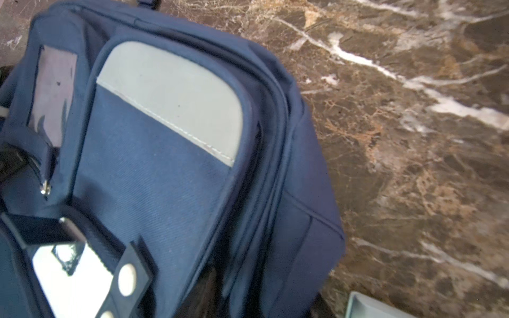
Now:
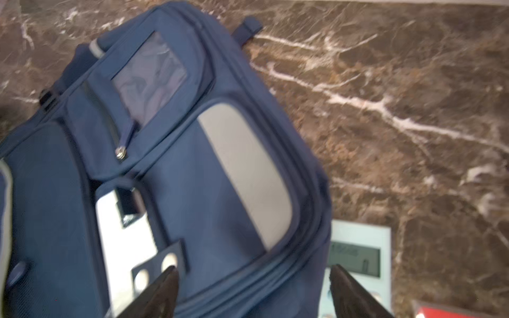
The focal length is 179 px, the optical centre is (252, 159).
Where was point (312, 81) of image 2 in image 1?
[406, 71]
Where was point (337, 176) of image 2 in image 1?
[431, 241]
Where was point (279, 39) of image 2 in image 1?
out of view
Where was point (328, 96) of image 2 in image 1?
[434, 99]
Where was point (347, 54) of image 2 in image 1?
[485, 26]
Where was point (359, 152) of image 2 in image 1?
[482, 208]
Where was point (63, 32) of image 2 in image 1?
out of view
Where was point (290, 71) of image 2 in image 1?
[369, 50]
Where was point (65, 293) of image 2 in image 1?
out of view
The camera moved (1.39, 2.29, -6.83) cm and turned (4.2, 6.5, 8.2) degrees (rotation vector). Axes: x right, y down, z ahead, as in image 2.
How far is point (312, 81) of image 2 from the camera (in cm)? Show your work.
Match in image 1: (406, 71)
Lens distortion: small, but non-square pixels can throw off triangulation
Depth ≈ 20.8 cm
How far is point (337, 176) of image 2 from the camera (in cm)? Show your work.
Match in image 1: (431, 241)
Lens distortion: small
With the camera's turn undone = (431, 241) rotated by (-4.2, -6.5, -8.2) degrees = (408, 225)
Parallax in x = 408 - 337 = 71 px
Pixels from centre = 408 - 252 = 156 px
Depth = (focal length · move right - pixels from centre · move ahead) / parallax = (179 · 1.39 - 156 · (-6.83)) / 71 = (248.81 - (-1065.48)) / 71 = 1314.29 / 71 = 18.5 cm
